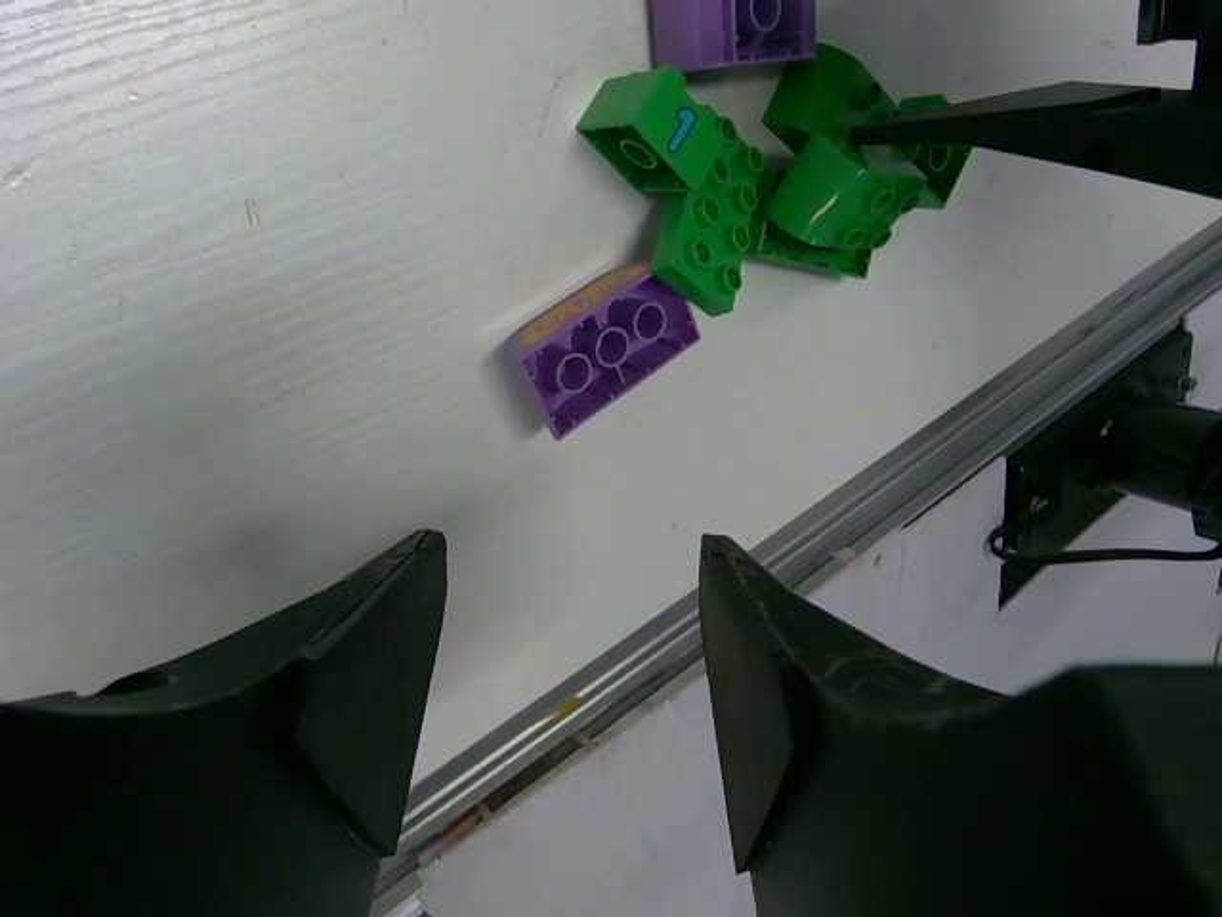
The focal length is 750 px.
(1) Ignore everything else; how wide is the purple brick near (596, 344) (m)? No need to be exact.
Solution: About 0.04 m, judging by the image.
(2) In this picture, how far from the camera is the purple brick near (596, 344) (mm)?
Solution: The camera is 239 mm from the purple brick near (596, 344).
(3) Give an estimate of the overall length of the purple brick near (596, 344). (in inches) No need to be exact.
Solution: I'd say 2 in.
